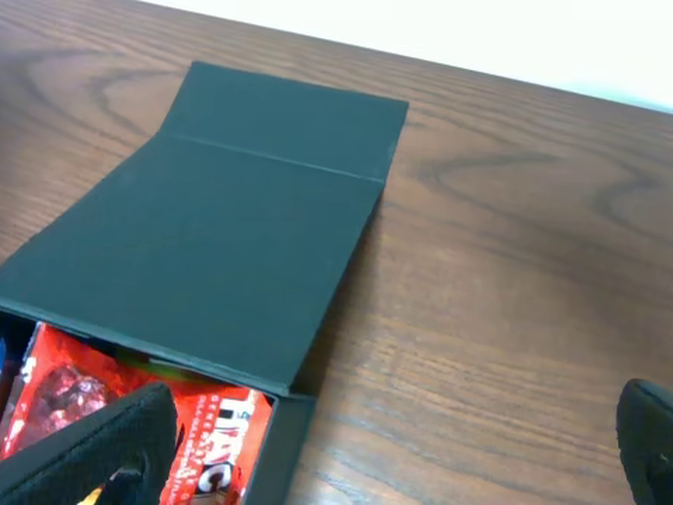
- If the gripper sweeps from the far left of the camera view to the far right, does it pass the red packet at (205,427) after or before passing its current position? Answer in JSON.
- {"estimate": "before"}
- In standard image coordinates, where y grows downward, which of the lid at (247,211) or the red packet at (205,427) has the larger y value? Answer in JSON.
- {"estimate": "the red packet"}
